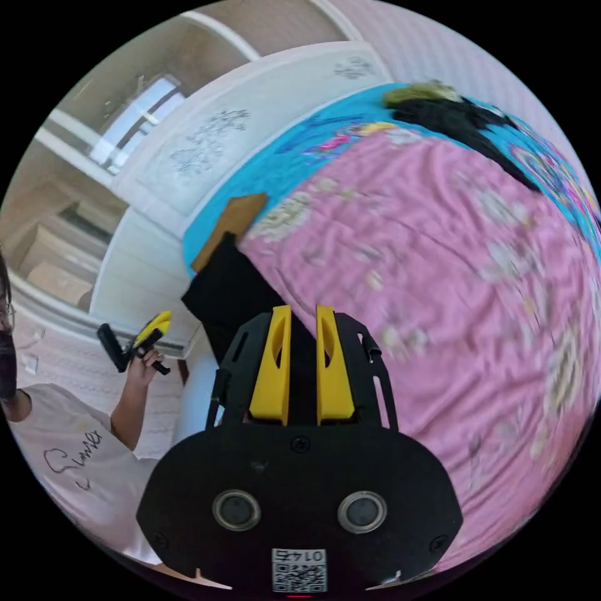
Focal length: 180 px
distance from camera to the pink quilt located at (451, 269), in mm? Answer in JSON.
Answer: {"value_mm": 216}
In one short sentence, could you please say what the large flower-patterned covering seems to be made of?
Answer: It seems to be made of soft fabric.
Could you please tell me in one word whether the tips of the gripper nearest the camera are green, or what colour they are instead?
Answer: Yellow
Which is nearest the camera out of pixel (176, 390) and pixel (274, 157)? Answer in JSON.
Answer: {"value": "pixel (274, 157)"}
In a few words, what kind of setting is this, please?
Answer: A bedroom, over a bed
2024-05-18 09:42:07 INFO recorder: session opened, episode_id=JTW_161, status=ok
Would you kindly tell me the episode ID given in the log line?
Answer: It is JTW_161.
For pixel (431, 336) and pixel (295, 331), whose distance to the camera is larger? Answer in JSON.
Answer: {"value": "pixel (295, 331)"}
